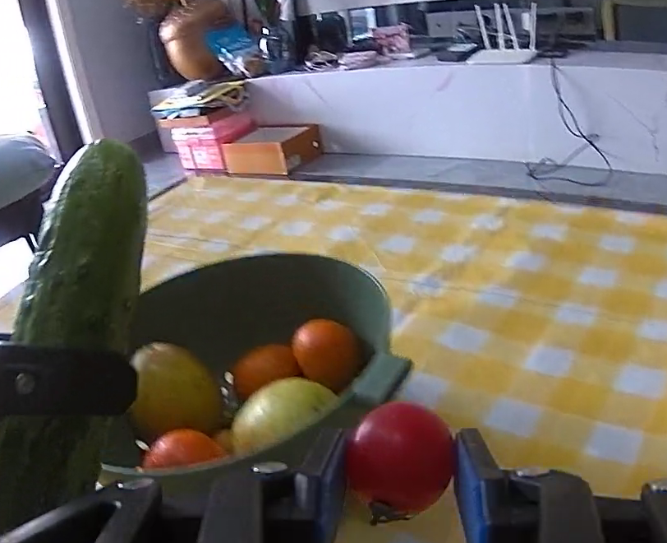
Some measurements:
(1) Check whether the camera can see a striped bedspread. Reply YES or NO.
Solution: NO
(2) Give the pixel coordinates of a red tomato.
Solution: (399, 456)
